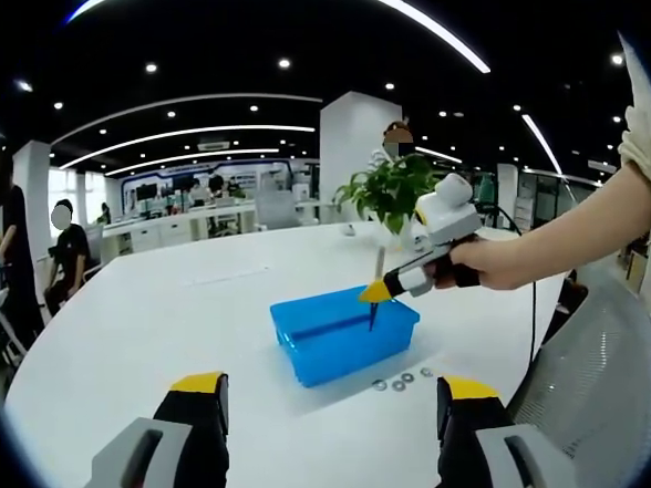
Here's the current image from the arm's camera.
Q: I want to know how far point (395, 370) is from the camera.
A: About 24.5cm.
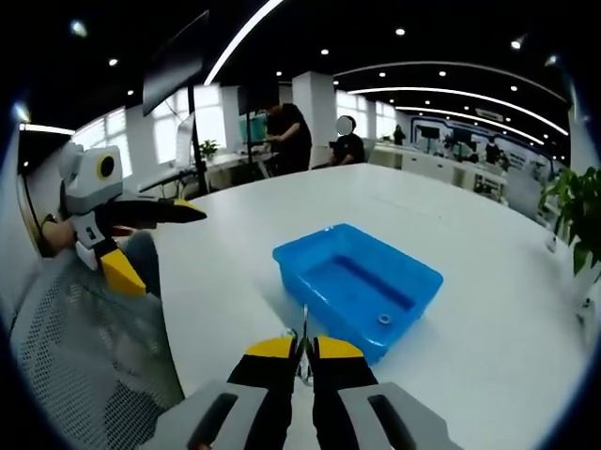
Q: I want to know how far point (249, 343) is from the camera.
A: About 18.1cm.
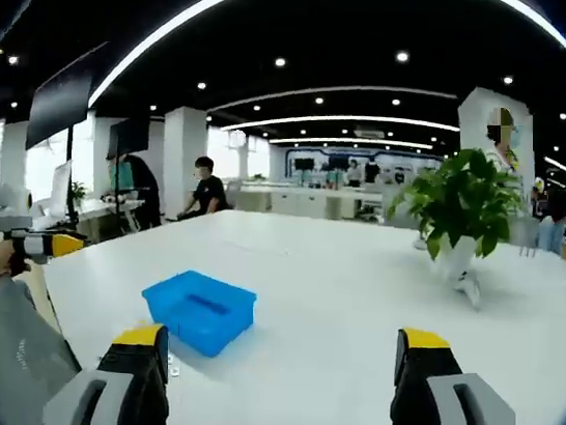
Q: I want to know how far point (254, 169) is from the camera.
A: About 508.2cm.
